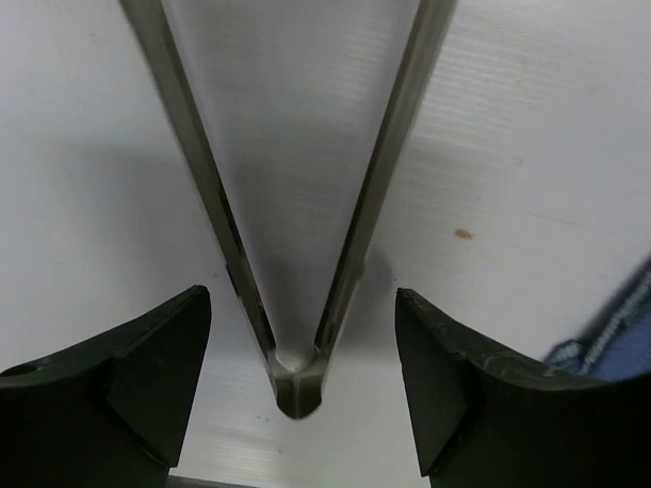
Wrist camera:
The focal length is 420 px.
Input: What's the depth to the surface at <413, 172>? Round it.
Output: Roughly 5in
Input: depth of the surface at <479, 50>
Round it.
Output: Roughly 4in
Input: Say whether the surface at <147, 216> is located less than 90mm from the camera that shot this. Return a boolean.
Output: False
